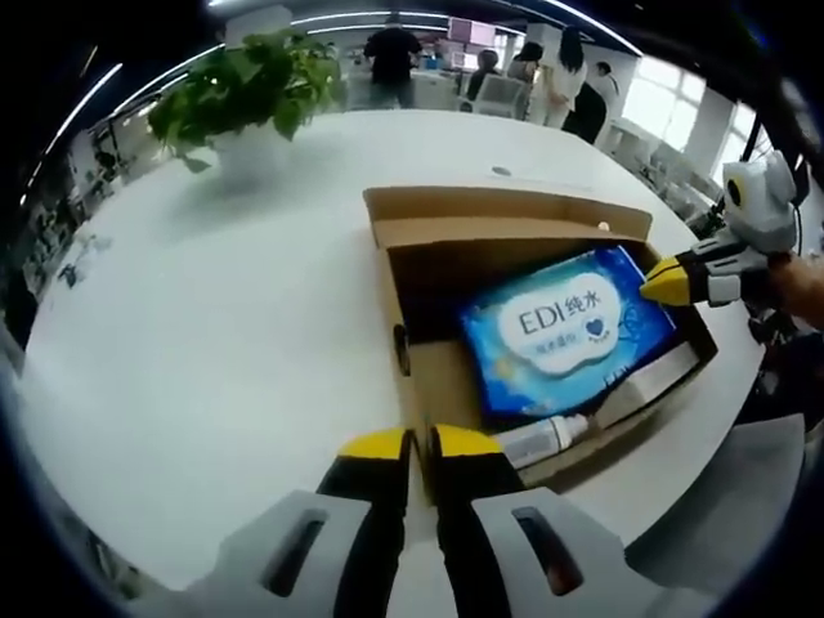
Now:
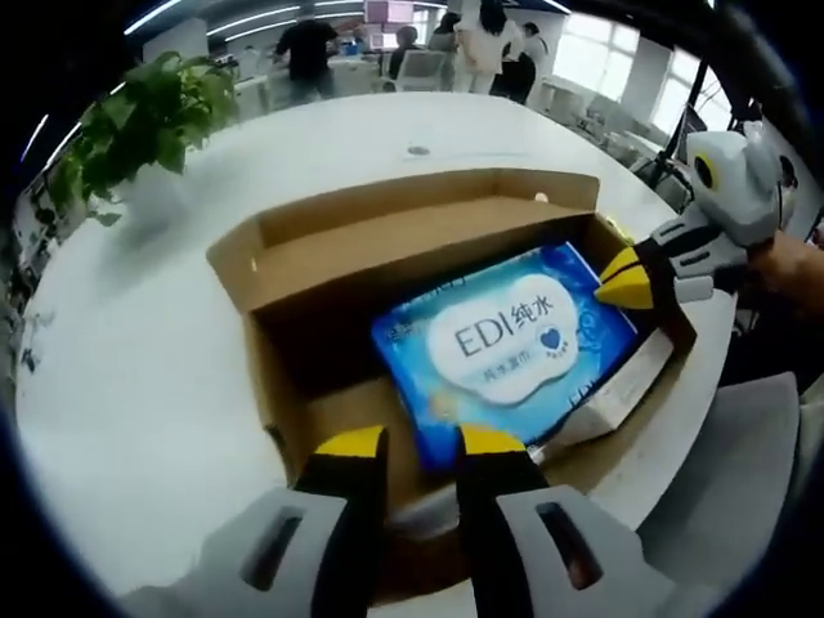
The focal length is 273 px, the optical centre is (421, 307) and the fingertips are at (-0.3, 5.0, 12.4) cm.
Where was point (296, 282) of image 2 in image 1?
[423, 239]
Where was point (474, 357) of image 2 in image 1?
[531, 334]
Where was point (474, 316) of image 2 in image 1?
[535, 303]
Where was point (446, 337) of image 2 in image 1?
[512, 318]
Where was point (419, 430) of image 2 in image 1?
[483, 382]
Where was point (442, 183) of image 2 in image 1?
[523, 199]
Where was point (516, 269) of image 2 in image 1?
[574, 268]
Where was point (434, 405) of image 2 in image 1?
[497, 366]
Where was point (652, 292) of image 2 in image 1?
[689, 290]
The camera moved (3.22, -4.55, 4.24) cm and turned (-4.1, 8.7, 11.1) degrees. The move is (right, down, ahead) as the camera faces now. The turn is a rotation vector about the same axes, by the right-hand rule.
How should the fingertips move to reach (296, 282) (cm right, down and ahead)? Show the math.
In image 1: (423, 239)
Lens distortion: too large to triangulate
Estimated depth ≈ 14.1 cm
Right of the camera ≈ -7.0 cm
Down from the camera ≈ -1.4 cm
Offset = (right, down, depth) - fingertips = (-7.0, -1.4, 14.1) - (-0.3, 5.0, 12.4) = (-6.7, -6.4, 1.7) cm
If I closed now, would that point be between the fingertips? no
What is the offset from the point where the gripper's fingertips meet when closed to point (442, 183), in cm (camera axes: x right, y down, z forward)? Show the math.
In image 1: (523, 199)
Lens distortion: too large to triangulate
Estimated depth ≈ 29.7 cm
Right of the camera ≈ 2.4 cm
Down from the camera ≈ -14.6 cm
Offset = (right, down, depth) - fingertips = (2.4, -14.6, 29.7) - (-0.3, 5.0, 12.4) = (2.7, -19.6, 17.3) cm
If I closed now, would that point be between the fingertips? no
